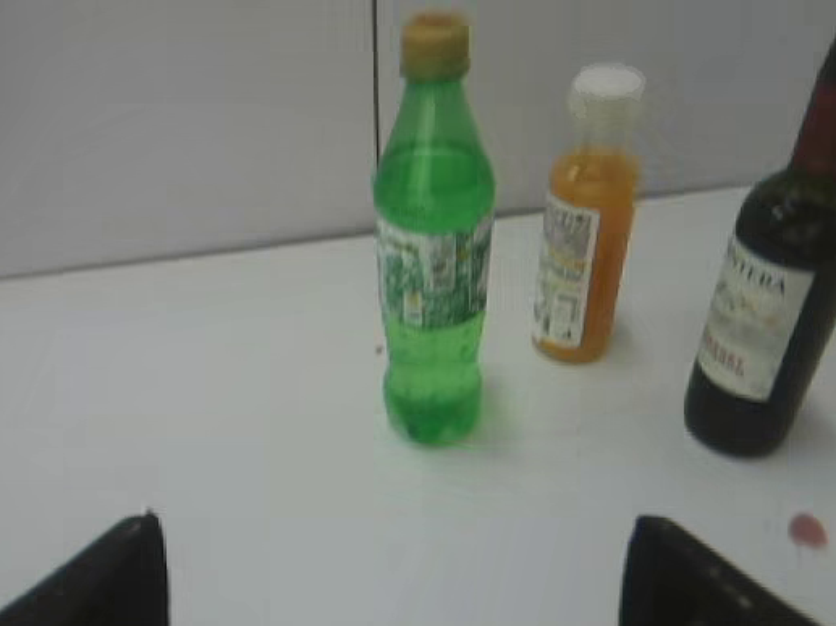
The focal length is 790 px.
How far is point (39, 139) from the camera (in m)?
0.59
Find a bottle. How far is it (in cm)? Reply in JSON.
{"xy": [799, 241], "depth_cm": 37.4}
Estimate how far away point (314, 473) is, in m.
0.45
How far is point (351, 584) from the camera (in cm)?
39.9
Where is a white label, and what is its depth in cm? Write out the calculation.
Position in the image: (759, 295)
Edge pixels: (711, 307), (789, 336)
Apparent size = √((789 - 711)² + (336 - 307)²) = 83 px
Physical size ≈ 4.2 cm
Depth = focal length × physical size / apparent size = 790 × 4.2 / 83 = 40.0 cm
